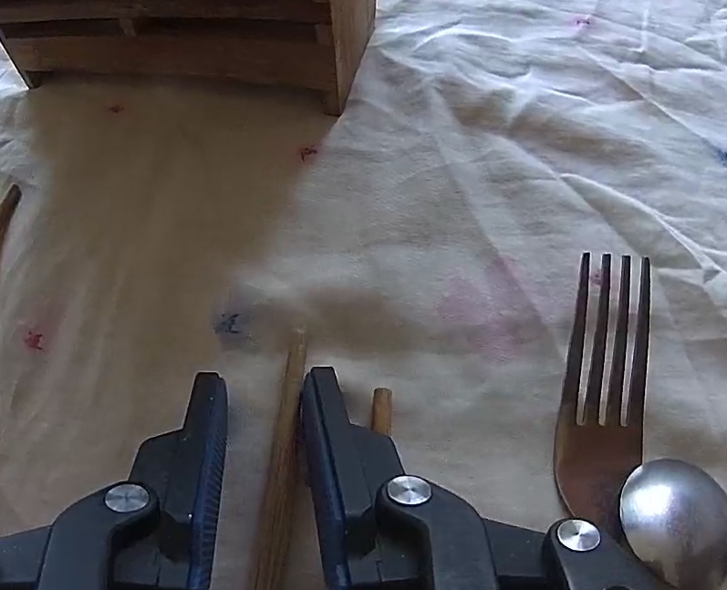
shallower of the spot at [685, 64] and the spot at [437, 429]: the spot at [437, 429]
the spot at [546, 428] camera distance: 124 mm
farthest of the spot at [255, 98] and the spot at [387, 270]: the spot at [255, 98]
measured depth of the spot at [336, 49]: 156 mm
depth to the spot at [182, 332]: 137 mm
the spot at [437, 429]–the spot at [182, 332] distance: 67 mm
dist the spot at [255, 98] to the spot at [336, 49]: 38 mm
